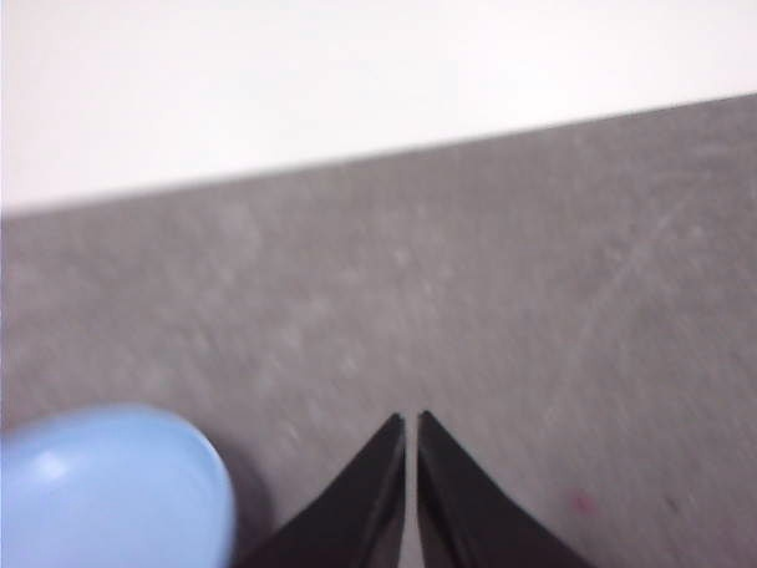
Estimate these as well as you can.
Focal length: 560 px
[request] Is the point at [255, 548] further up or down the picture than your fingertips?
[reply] down
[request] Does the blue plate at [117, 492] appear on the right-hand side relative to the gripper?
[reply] no
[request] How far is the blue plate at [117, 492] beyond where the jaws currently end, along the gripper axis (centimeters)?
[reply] about 13.3 cm
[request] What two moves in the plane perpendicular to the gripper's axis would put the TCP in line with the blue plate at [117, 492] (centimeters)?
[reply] left by 15.2 cm, then down by 12.9 cm
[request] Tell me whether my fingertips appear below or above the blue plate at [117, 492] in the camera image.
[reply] above
